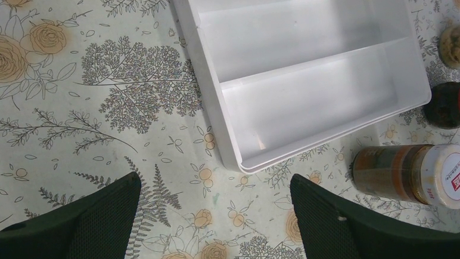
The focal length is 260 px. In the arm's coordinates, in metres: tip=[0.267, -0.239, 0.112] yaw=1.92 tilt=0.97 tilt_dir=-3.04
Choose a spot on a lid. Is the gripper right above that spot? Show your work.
Lid: at (445, 168)
Going straight down, the gripper lands at: (180, 171)
Offset right in the picture ~ 0.224 m
Offset up in the picture ~ 0.004 m
Picture right, in the arm's axes = (cos(yaw), sin(yaw)) = (cos(1.92), sin(1.92)) = (-0.342, 0.940)
Picture up, in the arm's axes = (-sin(yaw), cos(yaw)) = (-0.940, -0.342)
Move = offset right * picture right + offset up * picture up = 0.224 * (-0.342, 0.940) + 0.004 * (-0.940, -0.342) = (-0.080, 0.209) m
New position = tip + move = (0.267, -0.239) + (-0.080, 0.209) = (0.187, -0.030) m
Length of the move = sqrt((-0.080)**2 + 0.209**2) = 0.224 m
Lined up (within 0.02 m)? 0.224 >= 0.02, so no
